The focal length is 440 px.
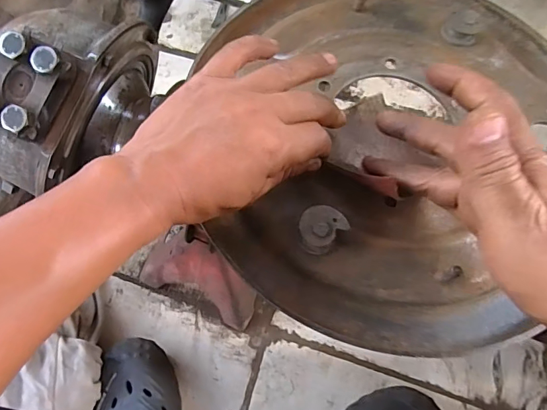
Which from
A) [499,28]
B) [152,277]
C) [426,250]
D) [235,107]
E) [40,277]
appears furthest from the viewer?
[152,277]

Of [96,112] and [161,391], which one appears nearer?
[96,112]

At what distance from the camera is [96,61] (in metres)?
0.303

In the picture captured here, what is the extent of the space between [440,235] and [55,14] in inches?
13.03

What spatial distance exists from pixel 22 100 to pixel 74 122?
0.040 meters

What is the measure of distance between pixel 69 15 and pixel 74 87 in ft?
0.275

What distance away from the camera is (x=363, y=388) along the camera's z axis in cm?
63.3

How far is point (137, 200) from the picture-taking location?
8.81 inches

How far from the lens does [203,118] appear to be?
0.241m

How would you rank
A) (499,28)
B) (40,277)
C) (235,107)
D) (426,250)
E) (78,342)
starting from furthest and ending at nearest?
(78,342)
(499,28)
(426,250)
(235,107)
(40,277)

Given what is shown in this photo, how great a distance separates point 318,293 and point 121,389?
0.364 meters

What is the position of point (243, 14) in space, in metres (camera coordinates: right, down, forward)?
(-0.027, -0.160, 0.362)

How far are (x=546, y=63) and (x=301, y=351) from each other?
44.0 cm

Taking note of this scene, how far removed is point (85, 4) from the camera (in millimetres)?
732

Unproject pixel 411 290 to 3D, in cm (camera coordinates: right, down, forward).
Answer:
(8.1, 5.2, 29.6)

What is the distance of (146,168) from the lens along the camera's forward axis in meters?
0.230

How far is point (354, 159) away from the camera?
0.328 meters

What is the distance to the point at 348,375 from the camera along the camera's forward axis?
0.635 metres

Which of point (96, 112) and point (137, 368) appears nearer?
point (96, 112)

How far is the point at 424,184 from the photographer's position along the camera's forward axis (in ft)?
0.951

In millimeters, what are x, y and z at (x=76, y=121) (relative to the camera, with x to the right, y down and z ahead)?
(-149, -63, 310)

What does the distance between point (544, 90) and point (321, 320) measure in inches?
9.69

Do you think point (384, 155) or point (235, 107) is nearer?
point (235, 107)
